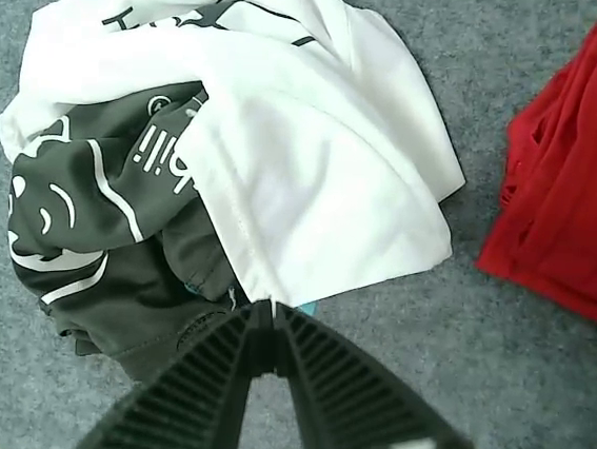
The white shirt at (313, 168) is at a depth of 215mm.
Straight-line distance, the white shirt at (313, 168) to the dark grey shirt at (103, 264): 130mm.
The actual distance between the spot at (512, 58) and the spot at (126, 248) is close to 242mm.
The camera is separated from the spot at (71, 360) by 300mm.
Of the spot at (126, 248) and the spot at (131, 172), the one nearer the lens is the spot at (131, 172).
